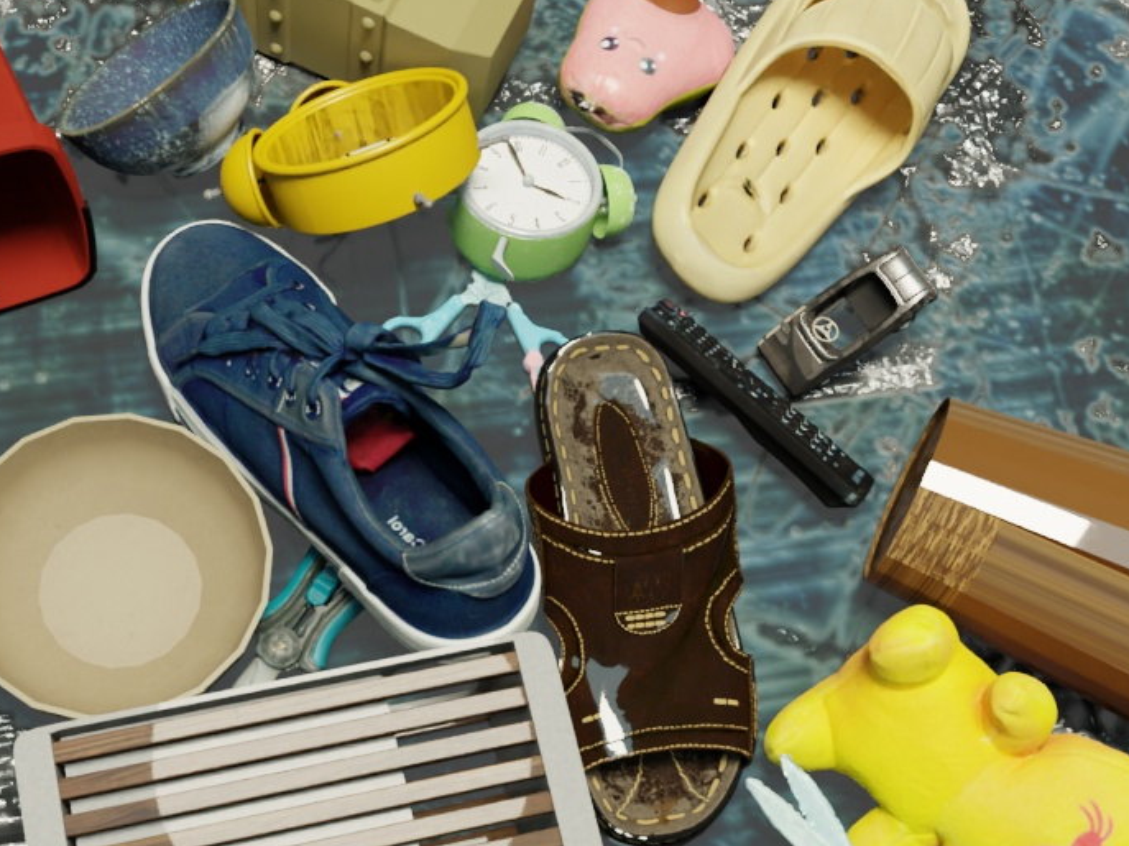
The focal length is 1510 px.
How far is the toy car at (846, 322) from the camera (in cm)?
80.1
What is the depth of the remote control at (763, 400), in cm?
79.6
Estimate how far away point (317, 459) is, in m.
0.66
